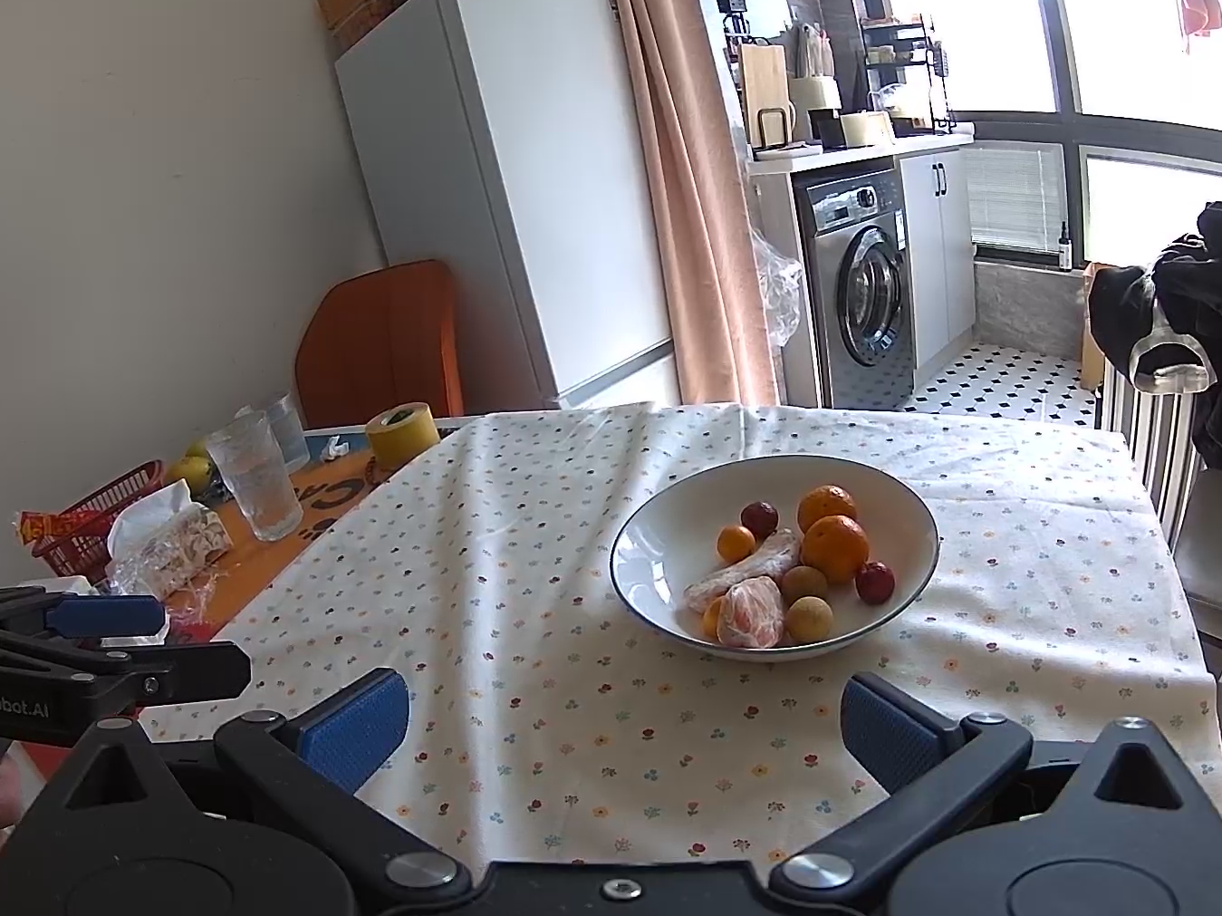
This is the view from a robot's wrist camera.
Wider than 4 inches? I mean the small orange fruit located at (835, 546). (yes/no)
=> no
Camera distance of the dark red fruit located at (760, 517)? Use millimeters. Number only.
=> 465
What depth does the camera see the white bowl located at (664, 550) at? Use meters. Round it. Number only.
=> 0.47
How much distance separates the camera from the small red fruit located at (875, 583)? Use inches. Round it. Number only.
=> 15
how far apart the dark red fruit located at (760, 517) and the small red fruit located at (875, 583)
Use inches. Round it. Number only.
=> 4
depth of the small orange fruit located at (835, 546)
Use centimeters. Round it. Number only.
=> 40
